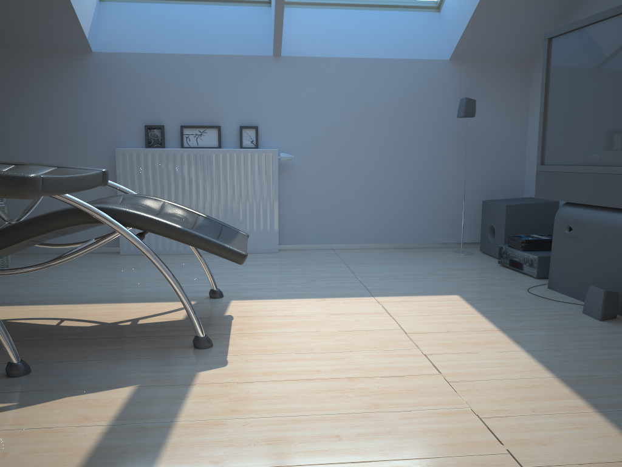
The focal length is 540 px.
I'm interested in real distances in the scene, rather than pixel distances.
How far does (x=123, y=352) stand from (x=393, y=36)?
333 centimetres

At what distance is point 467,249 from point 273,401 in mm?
3097

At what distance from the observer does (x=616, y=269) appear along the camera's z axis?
2550 mm

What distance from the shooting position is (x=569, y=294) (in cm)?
287

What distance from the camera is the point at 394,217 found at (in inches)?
173

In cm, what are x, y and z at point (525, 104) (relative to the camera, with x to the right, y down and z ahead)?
(173, -105, 436)

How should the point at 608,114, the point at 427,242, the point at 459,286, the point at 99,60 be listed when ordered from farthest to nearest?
the point at 427,242, the point at 99,60, the point at 459,286, the point at 608,114

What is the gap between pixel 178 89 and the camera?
13.4 ft

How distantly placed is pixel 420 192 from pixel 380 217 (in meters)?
0.38

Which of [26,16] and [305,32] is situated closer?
[26,16]

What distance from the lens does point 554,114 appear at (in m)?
3.05

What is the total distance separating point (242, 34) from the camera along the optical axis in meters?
4.17

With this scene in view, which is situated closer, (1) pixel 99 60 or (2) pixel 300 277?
(2) pixel 300 277

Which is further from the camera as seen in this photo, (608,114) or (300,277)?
(300,277)

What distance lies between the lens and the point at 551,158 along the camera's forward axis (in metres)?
3.09

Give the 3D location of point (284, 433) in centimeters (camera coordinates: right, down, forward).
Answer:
(-7, 53, 143)

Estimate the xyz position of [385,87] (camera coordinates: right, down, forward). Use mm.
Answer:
(584, -1147, 4230)

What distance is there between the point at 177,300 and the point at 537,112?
315cm

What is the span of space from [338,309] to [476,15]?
248 cm

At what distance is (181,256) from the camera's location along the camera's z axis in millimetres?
4038

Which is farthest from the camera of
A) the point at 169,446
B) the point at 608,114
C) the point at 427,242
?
the point at 427,242

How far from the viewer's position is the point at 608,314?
2.45 metres

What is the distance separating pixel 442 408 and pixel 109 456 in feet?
3.01
